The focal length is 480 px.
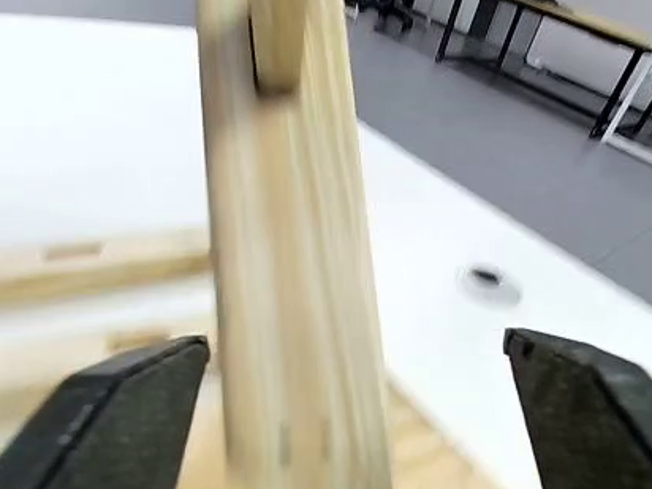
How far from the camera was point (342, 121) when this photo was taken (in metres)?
0.120

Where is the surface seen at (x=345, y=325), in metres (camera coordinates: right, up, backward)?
(0.005, -0.019, -0.109)

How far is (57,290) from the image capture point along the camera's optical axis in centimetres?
29.2

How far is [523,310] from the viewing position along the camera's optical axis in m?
0.369

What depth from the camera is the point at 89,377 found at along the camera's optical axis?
7.2cm

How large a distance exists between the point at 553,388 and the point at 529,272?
36.7cm

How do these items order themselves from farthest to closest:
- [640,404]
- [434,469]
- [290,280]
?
[434,469], [290,280], [640,404]

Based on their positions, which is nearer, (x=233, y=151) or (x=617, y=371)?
(x=617, y=371)

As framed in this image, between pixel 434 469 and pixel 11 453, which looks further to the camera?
pixel 434 469

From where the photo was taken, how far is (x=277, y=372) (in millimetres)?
104

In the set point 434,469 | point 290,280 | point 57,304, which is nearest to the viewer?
point 290,280

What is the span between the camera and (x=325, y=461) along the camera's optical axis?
10.0cm

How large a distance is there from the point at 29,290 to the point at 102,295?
0.036 m

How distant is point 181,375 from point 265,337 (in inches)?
0.88

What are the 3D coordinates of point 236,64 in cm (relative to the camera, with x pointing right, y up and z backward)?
(-2.1, 4.3, -12.3)

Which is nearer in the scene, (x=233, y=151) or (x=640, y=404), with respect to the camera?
(x=640, y=404)

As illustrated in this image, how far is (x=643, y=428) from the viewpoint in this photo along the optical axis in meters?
0.056

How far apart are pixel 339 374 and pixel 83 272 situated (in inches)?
9.44

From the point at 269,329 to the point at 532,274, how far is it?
0.364 metres

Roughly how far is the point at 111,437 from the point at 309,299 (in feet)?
0.170

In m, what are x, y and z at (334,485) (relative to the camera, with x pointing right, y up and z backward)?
(0.002, -0.052, -0.099)

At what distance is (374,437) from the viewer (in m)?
0.103

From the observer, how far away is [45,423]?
6.4 centimetres
